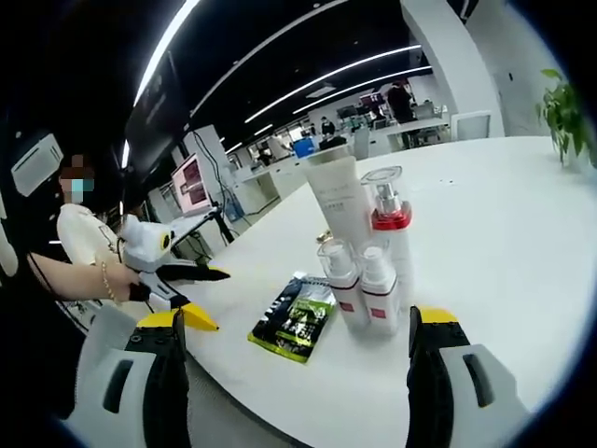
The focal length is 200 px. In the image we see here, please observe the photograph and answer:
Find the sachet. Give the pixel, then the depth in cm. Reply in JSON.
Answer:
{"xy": [293, 317], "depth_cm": 26.9}

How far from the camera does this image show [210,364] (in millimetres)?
232

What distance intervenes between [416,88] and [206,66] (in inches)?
195.52

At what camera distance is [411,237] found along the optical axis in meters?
0.32

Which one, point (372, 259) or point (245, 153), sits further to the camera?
point (245, 153)

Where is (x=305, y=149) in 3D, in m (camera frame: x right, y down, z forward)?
(0.141, -1.135, 2.847)

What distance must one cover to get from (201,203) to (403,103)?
4.22 metres

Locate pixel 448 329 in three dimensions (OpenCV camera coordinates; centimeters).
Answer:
(7.5, 5.2, 6.5)

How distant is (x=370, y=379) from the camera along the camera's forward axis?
0.473ft

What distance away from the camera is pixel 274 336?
25.0 centimetres

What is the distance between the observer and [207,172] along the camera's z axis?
3.87m

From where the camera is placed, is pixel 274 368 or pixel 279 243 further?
pixel 279 243

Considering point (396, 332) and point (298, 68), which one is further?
point (298, 68)

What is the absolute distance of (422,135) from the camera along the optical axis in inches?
96.29

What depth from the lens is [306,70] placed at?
337.2 centimetres

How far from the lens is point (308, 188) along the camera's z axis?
96.7 cm

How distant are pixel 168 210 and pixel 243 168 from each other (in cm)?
212.2

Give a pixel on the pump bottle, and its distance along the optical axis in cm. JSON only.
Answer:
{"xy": [387, 220], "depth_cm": 16.5}

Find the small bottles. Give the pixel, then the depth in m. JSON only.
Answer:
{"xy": [355, 289], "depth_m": 0.178}

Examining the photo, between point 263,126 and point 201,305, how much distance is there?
5.54 meters
